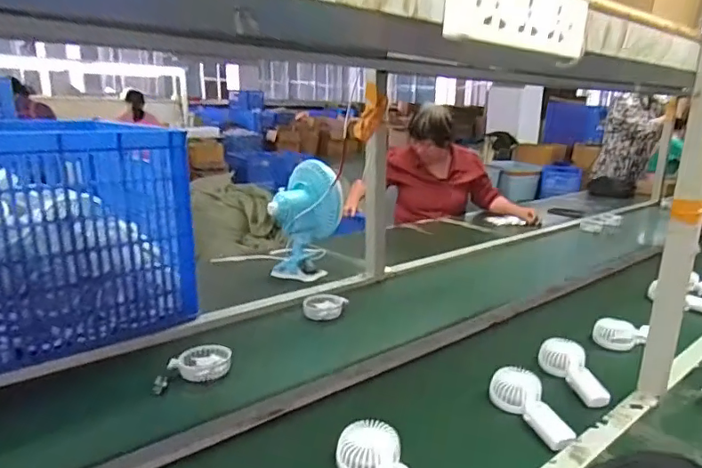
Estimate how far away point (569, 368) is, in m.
0.954
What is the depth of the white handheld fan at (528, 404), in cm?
86.4
